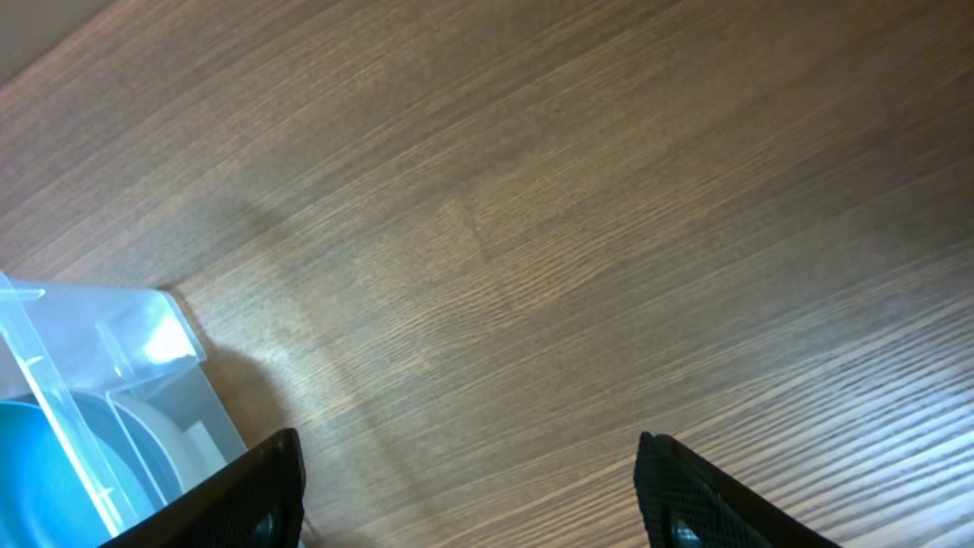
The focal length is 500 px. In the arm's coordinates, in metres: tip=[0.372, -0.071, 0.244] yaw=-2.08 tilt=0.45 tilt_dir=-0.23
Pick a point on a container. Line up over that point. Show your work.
Container: pixel (102, 355)
Spot straight below the gripper: (533, 323)
Gap right in the image ≈ -0.266 m
Gap up in the image ≈ -0.018 m
Image right, in the arm's axes = (cos(yaw), sin(yaw)) = (cos(-2.08), sin(-2.08)) = (-0.487, -0.873)
Image up, in the arm's axes = (-sin(yaw), cos(yaw)) = (0.873, -0.487)
Move = gap right × image right + gap up × image up = -0.266 × (-0.487, -0.873) + (-0.018) × (0.873, -0.487) = (0.114, 0.241) m
Goal = tip + move = (0.372, -0.071) + (0.114, 0.241) = (0.486, 0.170) m
Length of the move = √(0.114² + 0.241²) = 0.267 m
Already lined up (within 0.02 m)? 0.267 ≥ 0.02, so no
